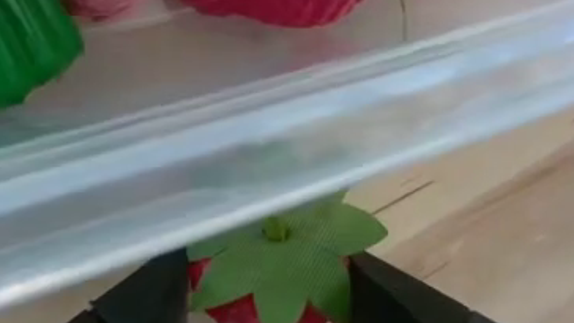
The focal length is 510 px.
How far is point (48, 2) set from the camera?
0.072 metres

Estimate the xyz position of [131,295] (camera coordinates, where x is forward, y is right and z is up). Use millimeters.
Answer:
(76, -24, -21)

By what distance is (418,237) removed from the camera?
0.478 ft

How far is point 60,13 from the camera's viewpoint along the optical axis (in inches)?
2.91

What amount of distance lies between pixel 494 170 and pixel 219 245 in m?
0.091

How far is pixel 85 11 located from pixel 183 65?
0.028 m

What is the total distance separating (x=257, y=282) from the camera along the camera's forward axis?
3.87 inches

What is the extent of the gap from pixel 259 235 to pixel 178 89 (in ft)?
0.116

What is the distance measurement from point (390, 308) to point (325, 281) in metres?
0.021

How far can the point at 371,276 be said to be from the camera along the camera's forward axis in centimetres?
9.0

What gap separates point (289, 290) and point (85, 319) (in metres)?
0.042

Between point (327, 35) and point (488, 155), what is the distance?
2.43 inches

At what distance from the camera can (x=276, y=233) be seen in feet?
0.329

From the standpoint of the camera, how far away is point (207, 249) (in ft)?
0.324

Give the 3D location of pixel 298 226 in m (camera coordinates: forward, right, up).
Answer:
(0.101, 0.002, -0.013)

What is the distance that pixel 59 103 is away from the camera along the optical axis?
0.318ft

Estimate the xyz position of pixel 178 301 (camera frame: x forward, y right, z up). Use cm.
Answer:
(8.6, -1.9, -2.4)

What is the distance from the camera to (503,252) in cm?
16.0
